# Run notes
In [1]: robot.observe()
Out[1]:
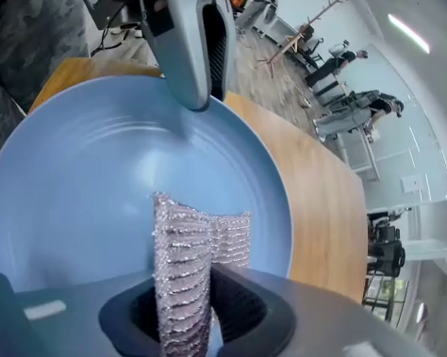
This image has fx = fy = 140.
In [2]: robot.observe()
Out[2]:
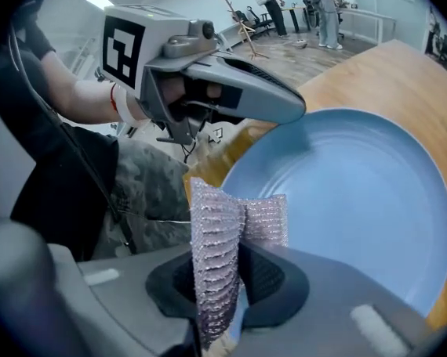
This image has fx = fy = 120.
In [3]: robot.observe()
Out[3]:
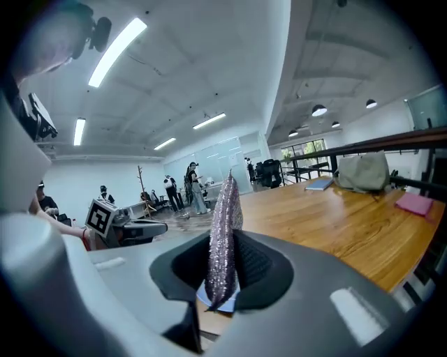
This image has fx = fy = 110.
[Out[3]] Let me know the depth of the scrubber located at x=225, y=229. Close to 9.2 centimeters.
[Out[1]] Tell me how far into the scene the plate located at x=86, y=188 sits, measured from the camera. 7.8 centimeters, roughly.
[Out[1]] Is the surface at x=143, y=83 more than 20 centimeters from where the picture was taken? no
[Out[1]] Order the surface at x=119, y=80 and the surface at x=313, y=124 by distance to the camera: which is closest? The surface at x=119, y=80 sits closer.
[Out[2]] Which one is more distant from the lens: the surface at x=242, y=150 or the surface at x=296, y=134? The surface at x=242, y=150 is farther.
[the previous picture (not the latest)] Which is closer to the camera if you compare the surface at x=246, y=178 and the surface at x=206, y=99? Closer: the surface at x=206, y=99
